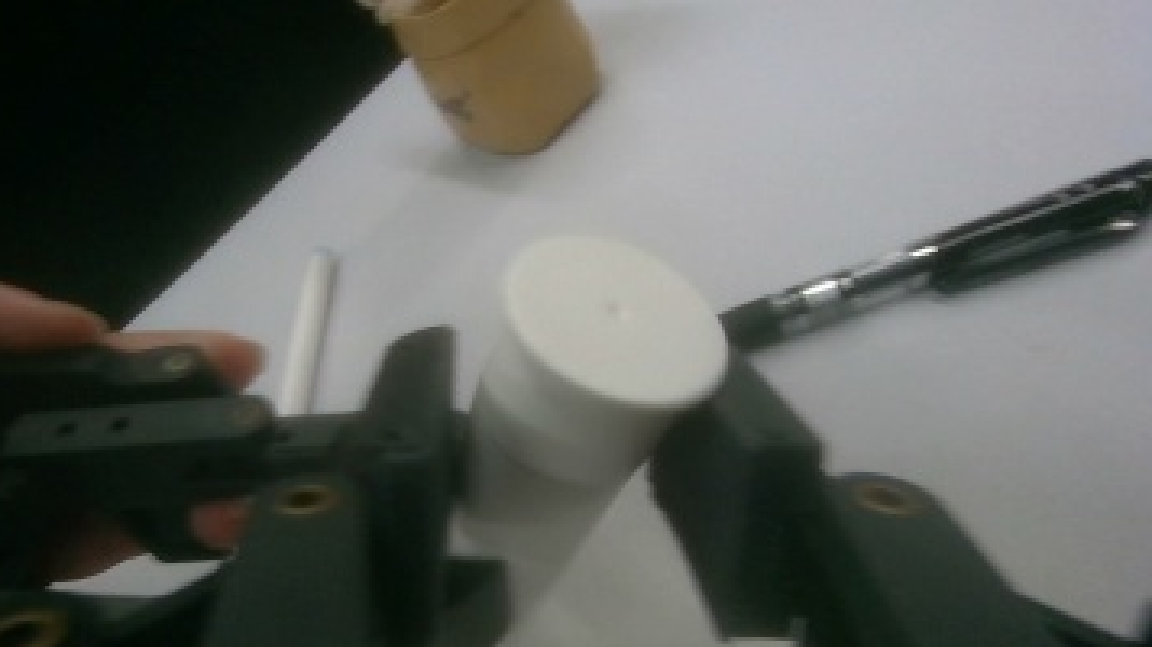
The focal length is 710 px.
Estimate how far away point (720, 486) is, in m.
0.08
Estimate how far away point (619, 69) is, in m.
0.33
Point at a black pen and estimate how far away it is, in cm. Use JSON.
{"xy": [1059, 224], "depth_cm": 16.3}
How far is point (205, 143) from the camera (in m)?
0.47
